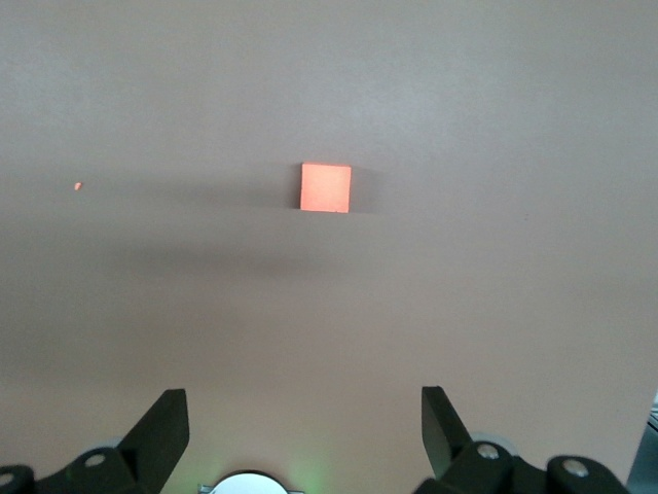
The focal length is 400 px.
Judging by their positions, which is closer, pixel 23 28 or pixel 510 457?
pixel 510 457

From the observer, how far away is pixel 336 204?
52.1 cm

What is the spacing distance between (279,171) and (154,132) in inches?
7.05

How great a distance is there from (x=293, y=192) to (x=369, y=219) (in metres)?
0.117

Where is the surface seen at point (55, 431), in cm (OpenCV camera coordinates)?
(-46.6, 30.9, 66.5)

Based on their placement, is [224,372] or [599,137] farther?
[224,372]

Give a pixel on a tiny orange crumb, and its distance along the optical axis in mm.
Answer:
(78, 186), 565 mm

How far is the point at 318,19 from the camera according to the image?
0.515 meters

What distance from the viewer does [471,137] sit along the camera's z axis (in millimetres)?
555

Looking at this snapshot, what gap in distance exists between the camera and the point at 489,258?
59.9 cm

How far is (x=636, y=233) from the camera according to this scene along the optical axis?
0.592 metres

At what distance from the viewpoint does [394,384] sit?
649 millimetres

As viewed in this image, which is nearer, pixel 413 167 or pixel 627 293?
pixel 413 167

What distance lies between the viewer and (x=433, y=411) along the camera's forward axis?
0.131 metres

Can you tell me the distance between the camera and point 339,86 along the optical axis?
53.7 centimetres

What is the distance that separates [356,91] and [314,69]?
0.063 metres

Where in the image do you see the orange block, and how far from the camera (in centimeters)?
[325,188], 51.6 centimeters

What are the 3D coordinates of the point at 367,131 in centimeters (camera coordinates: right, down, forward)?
(5.0, -16.3, 55.2)

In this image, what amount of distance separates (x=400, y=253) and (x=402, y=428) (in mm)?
307
